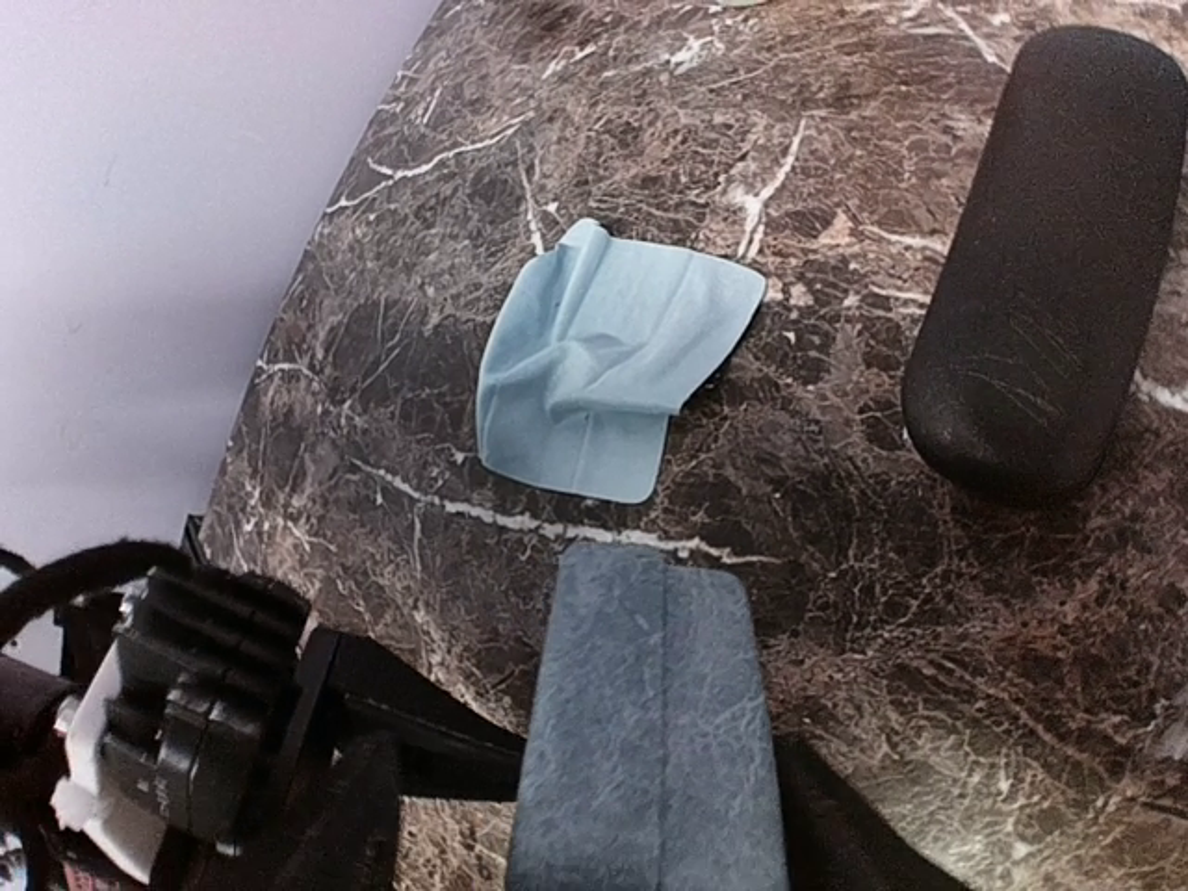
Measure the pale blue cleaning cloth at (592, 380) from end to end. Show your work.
Actual size ~ 11.6 cm
Opposite edges: (539, 487), (661, 245)
Size in pixels = sqrt((661 - 539)**2 + (487 - 245)**2) = 271 px
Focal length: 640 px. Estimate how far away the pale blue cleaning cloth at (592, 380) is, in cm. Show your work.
Distance = focal length * actual size / size in pixels = 640 * 11.6 / 271 = 27.4 cm
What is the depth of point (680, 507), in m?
0.226
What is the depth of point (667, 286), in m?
0.254
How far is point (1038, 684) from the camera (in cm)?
13.4
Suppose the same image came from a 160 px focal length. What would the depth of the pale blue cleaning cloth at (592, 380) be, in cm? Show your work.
Distance = focal length * actual size / size in pixels = 160 * 11.6 / 271 = 6.8 cm
